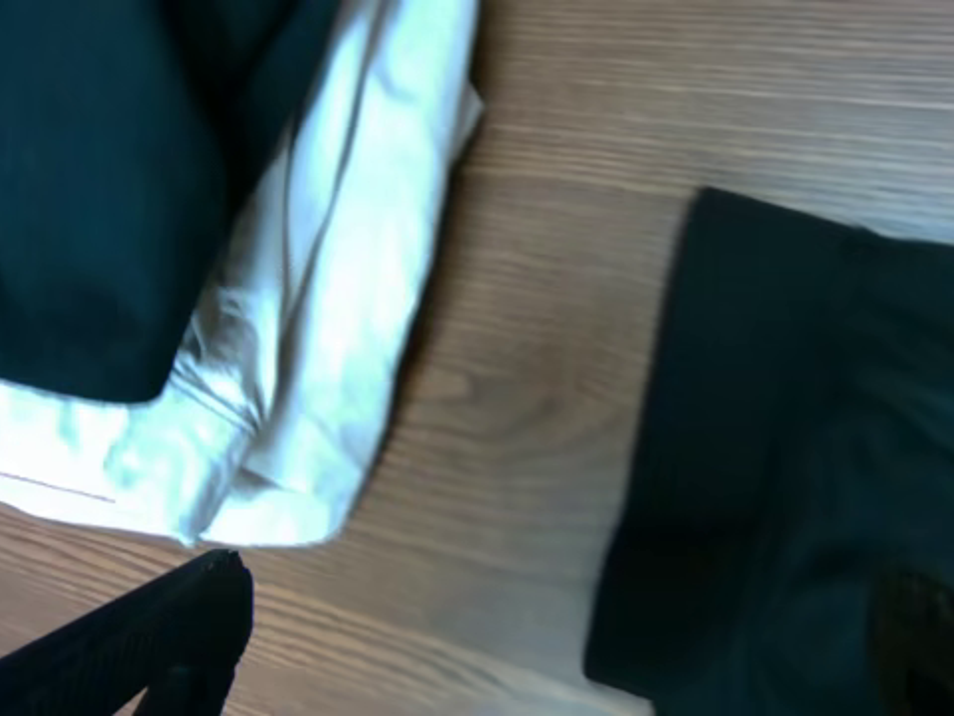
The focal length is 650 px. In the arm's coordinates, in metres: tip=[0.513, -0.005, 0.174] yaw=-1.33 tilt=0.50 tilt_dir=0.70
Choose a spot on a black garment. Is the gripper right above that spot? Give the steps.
Black garment: pixel (921, 406)
Spot straight below the gripper: (659, 438)
Offset right in the image ≈ 0.097 m
Offset up in the image ≈ 0.016 m
Image right, in the arm's axes = (cos(yaw), sin(yaw)) = (cos(-1.33), sin(-1.33)) = (0.238, -0.971)
Image up, in the arm's axes = (-sin(yaw), cos(yaw)) = (0.971, 0.238)
Move = offset right * image right + offset up * image up = 0.097 * (0.238, -0.971) + 0.016 * (0.971, 0.238) = (0.039, -0.090) m
New position = tip + move = (0.513, -0.005) + (0.039, -0.090) = (0.552, -0.095) m
Distance to move = sqrt(0.039^2 + (-0.090)^2) = 0.098 m
Lined up (within 0.02 m)? 0.098 >= 0.02, so no
